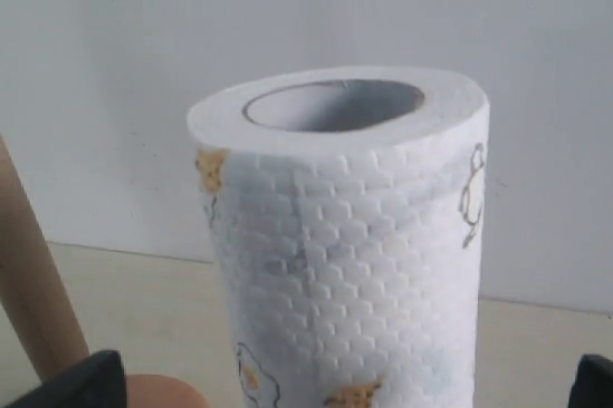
> If a robot that mixes up left and right were told to grab the one on the right in this view, which of the brown tube or the roll would it grab?
the brown tube
> If the brown tube were nudged toward the picture's centre line, which way would it travel, left or right?
right
> If an editor dragged the two together until they overlapped, respecting occlusion by depth, which of the brown tube or the roll would stay fully visible?
the roll
> Suppose someone stood far beyond both objects, looking straight back toward the camera. Which would be farther from them, the brown tube or the roll?
the roll
